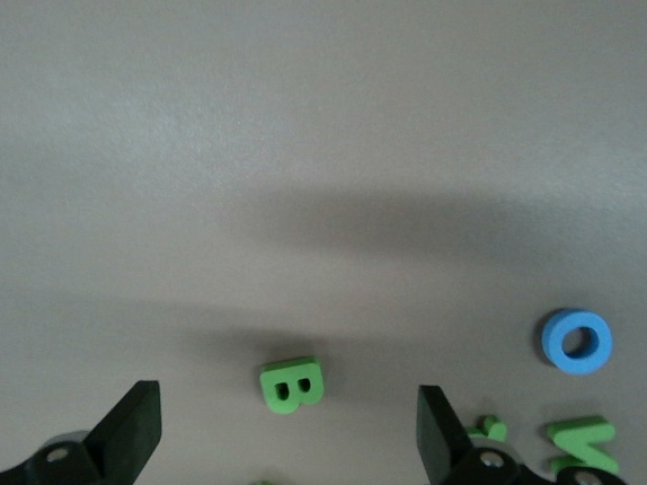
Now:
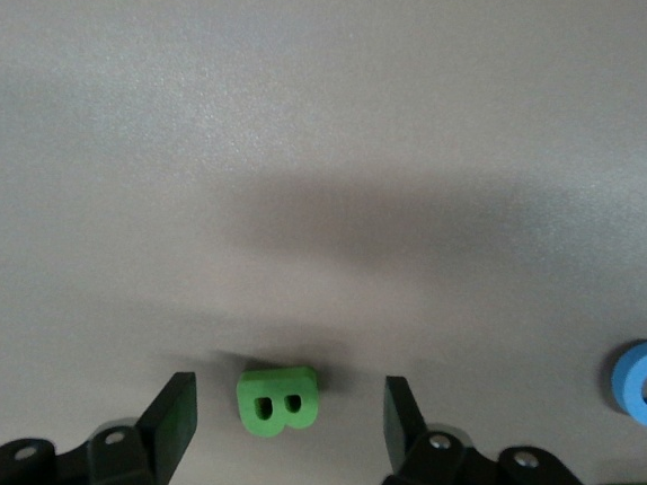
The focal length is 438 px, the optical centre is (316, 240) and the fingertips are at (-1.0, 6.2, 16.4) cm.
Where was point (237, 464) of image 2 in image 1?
[265, 437]
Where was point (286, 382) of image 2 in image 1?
[298, 368]
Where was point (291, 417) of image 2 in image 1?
[303, 396]
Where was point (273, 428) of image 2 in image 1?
[290, 406]
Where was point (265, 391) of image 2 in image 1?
[282, 378]
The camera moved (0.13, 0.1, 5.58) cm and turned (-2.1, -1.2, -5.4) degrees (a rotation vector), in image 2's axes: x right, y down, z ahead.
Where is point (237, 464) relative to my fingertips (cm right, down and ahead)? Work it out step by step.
In image 1: (265, 437)
Lens distortion: small
Corrected for the turn = (265, 437) rotated by (2.1, 1.2, 5.4) degrees = (258, 412)
Parallax in y = 412 - 464 = -52 px
Pixels from centre = 412 - 240 = 172 px
Depth = (focal length × move down - pixels from centre × move ahead) / parallax = (438 × 0.1 - 172 × 5.58) / (-52) = (43.8 - 959.76) / (-52) = -915.96 / (-52) = 17.6 cm
Right of the camera = (x - centre x) × depth / focal length = (237 - 316) × 17.6 / 438 = -3.2 cm
Down from the camera = (y - centre y) × depth / focal length = (464 - 240) × 17.6 / 438 = 9.0 cm
Offset = (right, down, depth) - fingertips = (-3.2, 9.0, 17.6) - (-1.0, 6.2, 16.4) = (-2.2, 2.8, 1.2) cm
Is that point where the fingertips would close? no
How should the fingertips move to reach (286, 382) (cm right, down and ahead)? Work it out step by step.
In image 1: (298, 368)
Lens distortion: small
Corrected for the turn = (298, 368) rotated by (2.1, 1.2, 5.4) degrees = (296, 349)
Parallax in y = 349 - 382 = -33 px
Pixels from centre = 349 - 240 = 109 px
Depth = (focal length × move down - pixels from centre × move ahead) / parallax = (438 × 0.1 - 109 × 5.58) / (-33) = (43.8 - 608.22) / (-33) = -564.42 / (-33) = 17.1 cm
Right of the camera = (x - centre x) × depth / focal length = (286 - 316) × 17.1 / 438 = -1.2 cm
Down from the camera = (y - centre y) × depth / focal length = (382 - 240) × 17.1 / 438 = 5.5 cm
Offset = (right, down, depth) - fingertips = (-1.2, 5.5, 17.1) - (-1.0, 6.2, 16.4) = (-0.2, -0.7, 0.7) cm
Is that point where the fingertips would close? maybe
